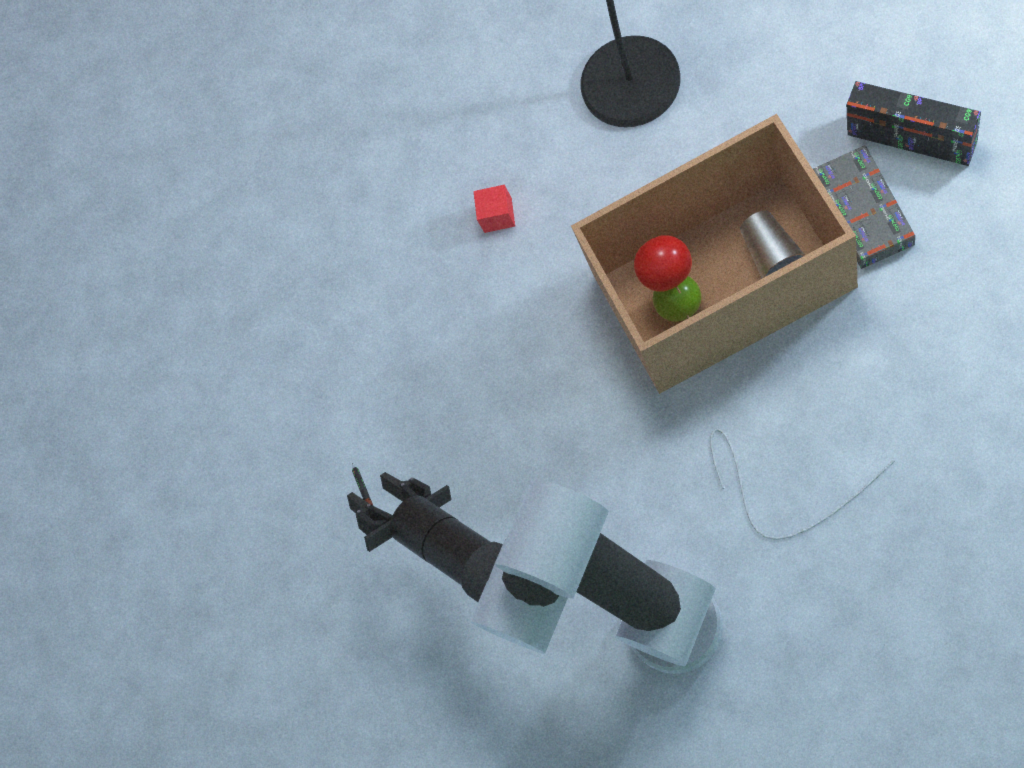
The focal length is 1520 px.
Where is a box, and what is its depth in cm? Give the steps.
Location: (866, 205)
Endpoints: (842, 156), (889, 255)
Size in pixels = sqrt((889 - 842)^2 + (255 - 156)^2) = 110 px
True size ≈ 15.4 cm
Depth = focal length * true size / size in pixels = 1520 * 15.4 / 110 = 212.8 cm
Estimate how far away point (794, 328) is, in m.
2.036
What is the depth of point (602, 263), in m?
2.084
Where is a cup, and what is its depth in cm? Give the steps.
Location: (769, 243)
Endpoints: (749, 250), (785, 231)
Size in pixels = sqrt((785 - 749)^2 + (250 - 231)^2) = 41 px
True size ≈ 5.3 cm
Depth = focal length * true size / size in pixels = 1520 * 5.3 / 41 = 196.5 cm
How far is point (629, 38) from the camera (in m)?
2.213
